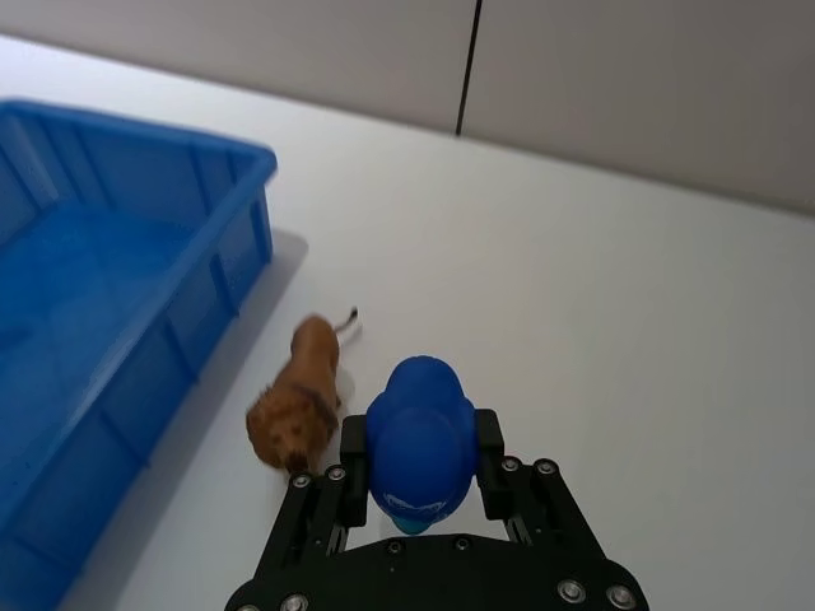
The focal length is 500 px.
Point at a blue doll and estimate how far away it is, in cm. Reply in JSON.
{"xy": [420, 421], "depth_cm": 15.2}
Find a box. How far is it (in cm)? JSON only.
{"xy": [129, 141], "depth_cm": 29.4}
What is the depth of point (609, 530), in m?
0.228
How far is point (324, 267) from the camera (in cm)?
32.7
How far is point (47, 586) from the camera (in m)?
0.183
